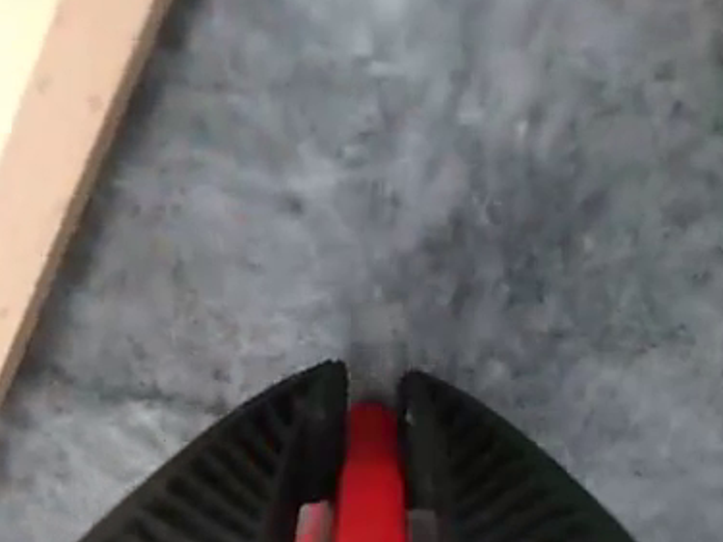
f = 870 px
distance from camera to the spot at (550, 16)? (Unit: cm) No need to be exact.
Around 11 cm.
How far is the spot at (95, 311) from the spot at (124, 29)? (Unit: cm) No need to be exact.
Around 4 cm.
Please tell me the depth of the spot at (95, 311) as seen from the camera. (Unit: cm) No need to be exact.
Around 13 cm.
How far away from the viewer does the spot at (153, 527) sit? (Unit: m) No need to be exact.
Around 0.09 m.
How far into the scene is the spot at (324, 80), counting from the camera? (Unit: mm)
Around 114 mm.
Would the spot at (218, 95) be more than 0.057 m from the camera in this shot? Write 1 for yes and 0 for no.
1
